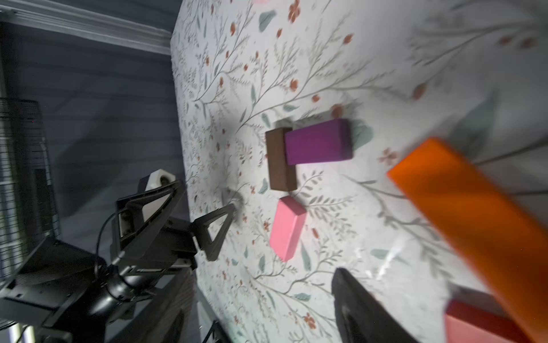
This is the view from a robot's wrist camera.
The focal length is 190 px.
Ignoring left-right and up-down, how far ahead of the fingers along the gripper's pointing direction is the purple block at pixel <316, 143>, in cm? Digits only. 8.5
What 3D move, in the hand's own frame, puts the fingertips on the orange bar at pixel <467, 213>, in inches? right by 3.7, up by 1.2, forward by 0.3
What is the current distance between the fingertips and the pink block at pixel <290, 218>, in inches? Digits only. 3.9
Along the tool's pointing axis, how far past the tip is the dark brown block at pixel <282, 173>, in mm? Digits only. 110
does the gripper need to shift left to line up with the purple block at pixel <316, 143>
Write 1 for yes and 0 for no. 0
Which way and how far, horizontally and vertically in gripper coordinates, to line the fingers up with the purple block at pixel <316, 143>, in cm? right by 4.0, up by 3.5
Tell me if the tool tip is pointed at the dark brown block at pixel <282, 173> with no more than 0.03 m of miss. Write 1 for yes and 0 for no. 1
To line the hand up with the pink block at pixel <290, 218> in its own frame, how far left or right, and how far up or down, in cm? right by 2.3, down by 3.9
